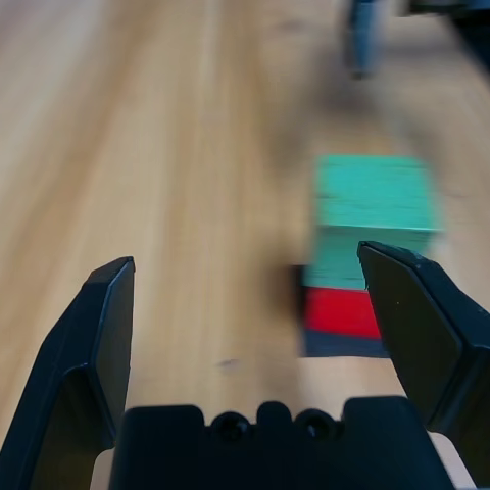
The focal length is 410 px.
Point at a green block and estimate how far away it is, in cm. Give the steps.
Location: (374, 198)
Opposite edges: (318, 218), (436, 228)
Span in pixels = √((436 - 318)² + (228 - 218)²) = 118 px
True span ≈ 4.2 cm
Distance from the camera = focal length × true span / span in pixels = 410 × 4.2 / 118 = 14.6 cm
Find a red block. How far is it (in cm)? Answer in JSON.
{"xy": [342, 311], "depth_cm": 18.8}
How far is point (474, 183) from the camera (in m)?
0.26
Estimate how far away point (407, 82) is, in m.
0.33
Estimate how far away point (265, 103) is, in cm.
32.9
